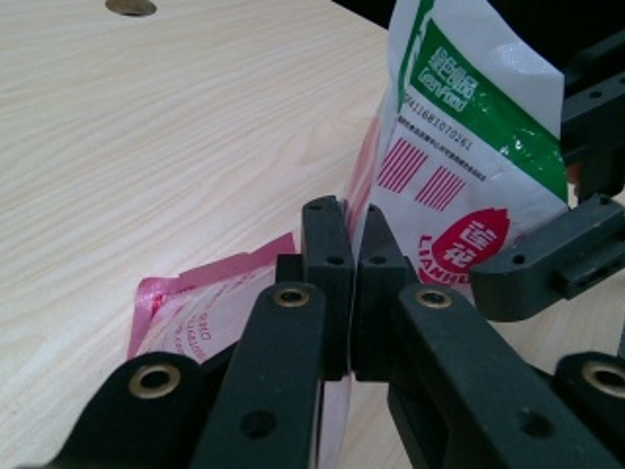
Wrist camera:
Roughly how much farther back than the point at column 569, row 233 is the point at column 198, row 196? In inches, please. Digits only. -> 6.1
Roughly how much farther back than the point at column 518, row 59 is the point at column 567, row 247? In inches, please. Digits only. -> 1.0
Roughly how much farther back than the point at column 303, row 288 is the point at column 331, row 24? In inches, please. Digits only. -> 17.4
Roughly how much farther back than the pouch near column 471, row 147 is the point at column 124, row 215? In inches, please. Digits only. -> 6.0
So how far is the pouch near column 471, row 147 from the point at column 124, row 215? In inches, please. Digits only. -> 8.5
